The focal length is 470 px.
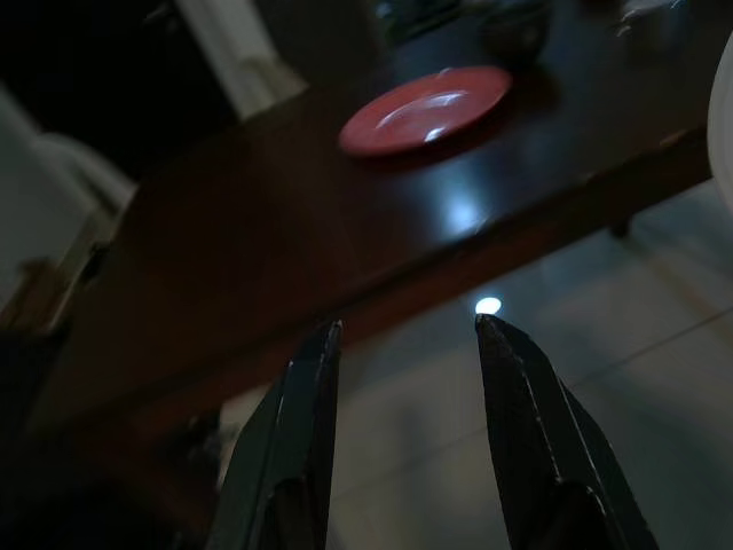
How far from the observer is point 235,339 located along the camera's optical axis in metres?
0.365

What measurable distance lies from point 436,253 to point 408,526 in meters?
0.723

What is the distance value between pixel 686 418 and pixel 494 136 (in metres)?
0.723

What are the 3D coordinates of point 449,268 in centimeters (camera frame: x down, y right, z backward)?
(-0.4, 6.0, -35.4)

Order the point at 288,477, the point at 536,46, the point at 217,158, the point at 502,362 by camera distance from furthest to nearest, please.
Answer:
the point at 217,158 > the point at 536,46 > the point at 502,362 > the point at 288,477

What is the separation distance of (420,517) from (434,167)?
71.3cm

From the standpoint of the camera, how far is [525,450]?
0.077 metres

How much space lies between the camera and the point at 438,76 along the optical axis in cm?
60.2

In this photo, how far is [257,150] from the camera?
0.750m

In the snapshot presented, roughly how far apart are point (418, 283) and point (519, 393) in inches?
10.85

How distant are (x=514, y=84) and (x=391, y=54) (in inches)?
17.52

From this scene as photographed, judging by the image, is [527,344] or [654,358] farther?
[654,358]

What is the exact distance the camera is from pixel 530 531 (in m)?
0.079

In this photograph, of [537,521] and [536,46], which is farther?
[536,46]

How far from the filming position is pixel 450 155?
451 mm

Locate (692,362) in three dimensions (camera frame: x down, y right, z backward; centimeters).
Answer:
(17.6, 63.8, -92.0)

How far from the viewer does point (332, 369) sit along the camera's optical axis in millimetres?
95

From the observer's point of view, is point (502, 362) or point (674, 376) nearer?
point (502, 362)

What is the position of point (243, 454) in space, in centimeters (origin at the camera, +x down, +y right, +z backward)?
(2.8, -2.0, -7.2)

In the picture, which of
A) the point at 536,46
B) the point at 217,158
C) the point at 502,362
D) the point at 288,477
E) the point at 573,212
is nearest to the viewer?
the point at 288,477

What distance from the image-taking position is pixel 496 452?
0.297 ft

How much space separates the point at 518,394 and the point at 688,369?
1038 mm

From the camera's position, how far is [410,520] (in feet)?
2.902
